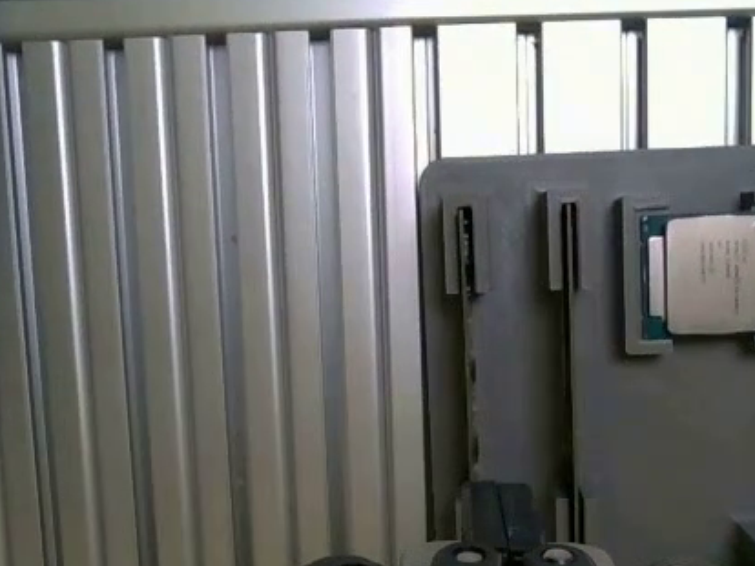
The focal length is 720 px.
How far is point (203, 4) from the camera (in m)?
0.275
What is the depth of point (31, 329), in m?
0.287
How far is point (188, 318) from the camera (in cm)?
28.5
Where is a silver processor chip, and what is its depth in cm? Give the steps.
Pixel: (721, 252)
Opposite edges: (718, 216), (718, 333)
Span in pixels = 333 − 216 = 117 px
Physical span ≈ 4.2 cm
Depth = focal length × physical span ÷ span in pixels = 720 × 4.2 ÷ 117 = 25.8 cm
